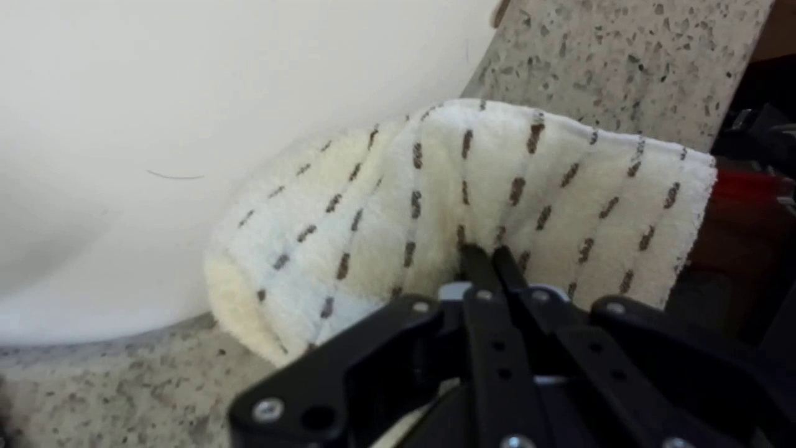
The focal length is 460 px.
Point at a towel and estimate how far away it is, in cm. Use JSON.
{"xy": [490, 175], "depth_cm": 14.8}
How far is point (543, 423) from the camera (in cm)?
7.4
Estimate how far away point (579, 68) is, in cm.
17.2
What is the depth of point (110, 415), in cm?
16.7
